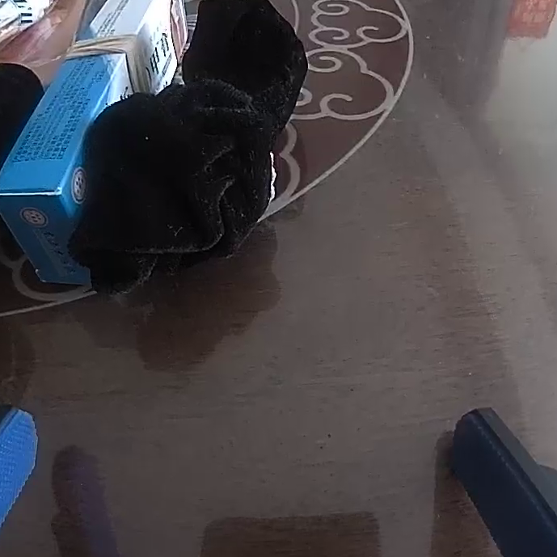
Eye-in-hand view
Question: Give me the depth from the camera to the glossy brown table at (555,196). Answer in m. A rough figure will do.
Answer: approx. 0.15 meters

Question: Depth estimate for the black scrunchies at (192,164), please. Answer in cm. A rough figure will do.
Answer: approx. 11 centimeters

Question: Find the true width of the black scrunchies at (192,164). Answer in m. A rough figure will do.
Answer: approx. 0.04 meters

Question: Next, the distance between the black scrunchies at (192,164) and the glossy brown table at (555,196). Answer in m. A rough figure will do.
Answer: approx. 0.13 meters

